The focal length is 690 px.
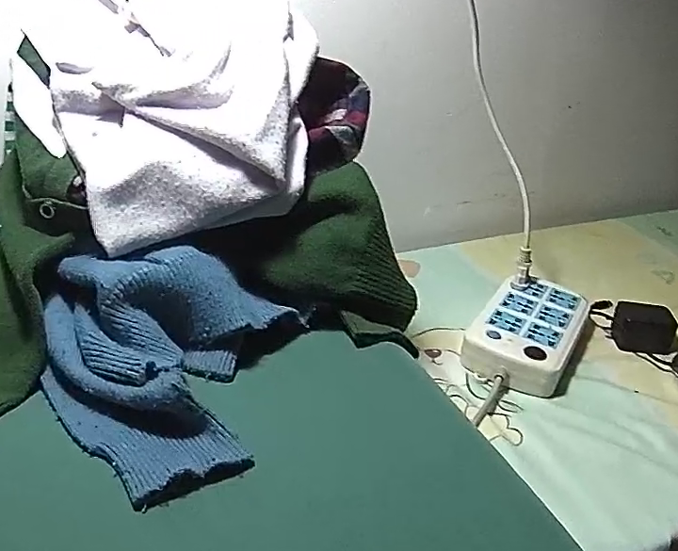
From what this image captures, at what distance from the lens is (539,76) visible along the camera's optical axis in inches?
34.74

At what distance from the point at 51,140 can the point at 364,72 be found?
0.405m

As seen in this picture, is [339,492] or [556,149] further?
[556,149]

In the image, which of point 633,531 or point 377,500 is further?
point 633,531

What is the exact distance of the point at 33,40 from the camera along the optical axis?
49.9 cm

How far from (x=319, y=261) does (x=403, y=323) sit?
0.072 meters

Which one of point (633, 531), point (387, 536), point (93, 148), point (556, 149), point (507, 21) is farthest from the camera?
point (556, 149)

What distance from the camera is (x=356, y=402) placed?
40.7 cm

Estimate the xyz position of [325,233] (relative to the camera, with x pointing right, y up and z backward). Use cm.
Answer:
(-0.9, 2.8, -46.2)

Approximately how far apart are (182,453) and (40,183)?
20.8cm

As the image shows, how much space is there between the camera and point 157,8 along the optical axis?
18.20 inches

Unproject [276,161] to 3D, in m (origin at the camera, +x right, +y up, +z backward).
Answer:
(-0.037, 0.071, -0.434)

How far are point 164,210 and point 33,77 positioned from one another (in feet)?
0.570

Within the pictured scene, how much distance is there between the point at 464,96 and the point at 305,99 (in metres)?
0.376

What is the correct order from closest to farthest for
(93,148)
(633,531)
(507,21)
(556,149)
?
(93,148) → (633,531) → (507,21) → (556,149)

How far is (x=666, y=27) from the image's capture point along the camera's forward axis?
0.973 m

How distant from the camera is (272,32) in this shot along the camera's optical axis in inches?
18.36

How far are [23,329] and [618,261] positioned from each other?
2.495ft

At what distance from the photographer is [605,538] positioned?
0.480 metres

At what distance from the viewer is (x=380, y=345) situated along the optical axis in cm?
46.1

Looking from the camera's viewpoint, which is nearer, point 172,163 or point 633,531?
point 172,163

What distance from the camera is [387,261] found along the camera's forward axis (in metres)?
0.467

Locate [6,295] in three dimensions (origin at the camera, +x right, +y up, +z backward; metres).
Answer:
(-0.219, -0.008, -0.428)
